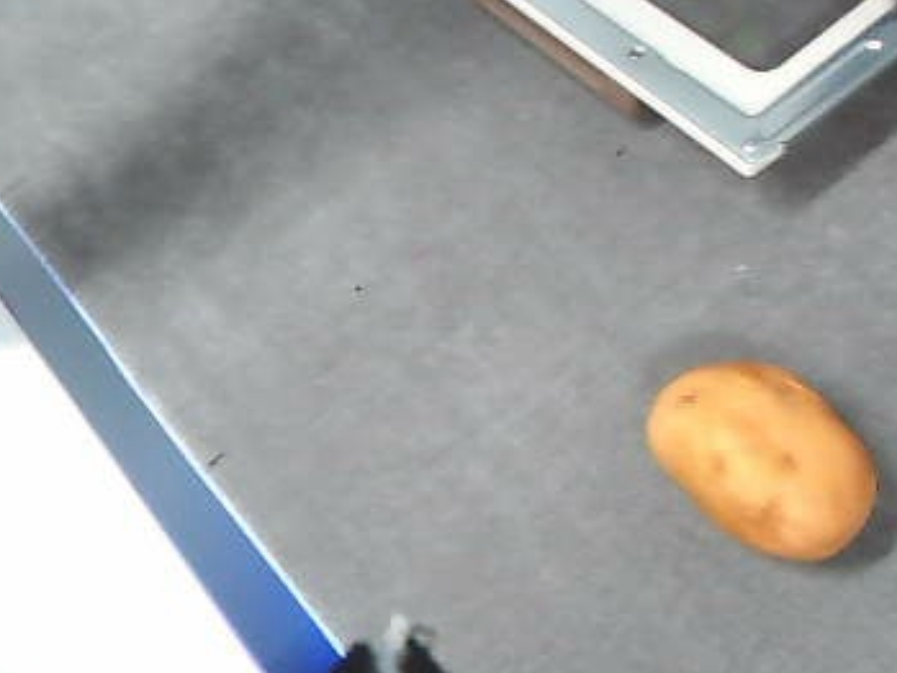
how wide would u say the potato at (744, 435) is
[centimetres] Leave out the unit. 6.2
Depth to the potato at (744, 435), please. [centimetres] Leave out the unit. 43.3
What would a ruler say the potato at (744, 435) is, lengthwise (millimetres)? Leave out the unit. 87
